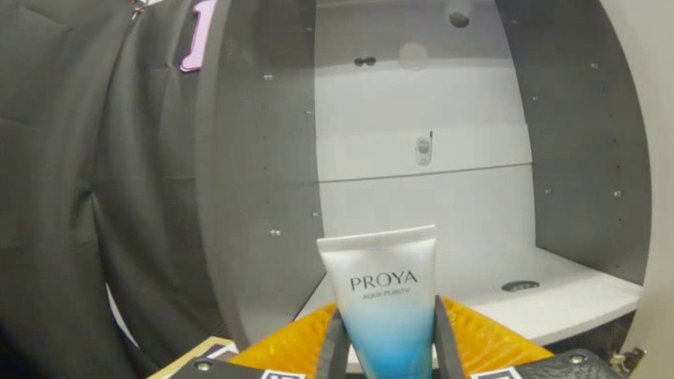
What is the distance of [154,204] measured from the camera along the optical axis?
0.296 metres

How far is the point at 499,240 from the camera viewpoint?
17.1 cm

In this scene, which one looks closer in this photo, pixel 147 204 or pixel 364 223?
pixel 364 223

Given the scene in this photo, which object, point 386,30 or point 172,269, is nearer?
point 386,30

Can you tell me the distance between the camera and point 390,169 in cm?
17.6

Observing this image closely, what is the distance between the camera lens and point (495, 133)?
0.548 feet

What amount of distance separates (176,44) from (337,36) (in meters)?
0.277

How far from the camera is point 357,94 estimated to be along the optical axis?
179 mm

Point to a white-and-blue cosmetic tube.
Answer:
(385,319)

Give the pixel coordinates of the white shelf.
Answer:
[559, 301]

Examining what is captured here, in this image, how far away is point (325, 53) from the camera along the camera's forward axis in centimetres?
18.1

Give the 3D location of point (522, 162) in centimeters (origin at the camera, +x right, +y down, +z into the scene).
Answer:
(11.8, -1.7, 16.6)

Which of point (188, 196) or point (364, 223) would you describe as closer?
point (364, 223)

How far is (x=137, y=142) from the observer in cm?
30.1

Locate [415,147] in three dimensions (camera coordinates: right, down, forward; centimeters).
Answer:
(4.7, -2.8, 17.4)

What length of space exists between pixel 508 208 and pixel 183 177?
30.1 centimetres

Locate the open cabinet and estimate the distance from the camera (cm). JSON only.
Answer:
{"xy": [427, 123], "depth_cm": 17.2}

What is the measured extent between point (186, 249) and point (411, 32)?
0.312 meters

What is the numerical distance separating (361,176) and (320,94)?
2.54 inches

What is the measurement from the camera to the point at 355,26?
178mm
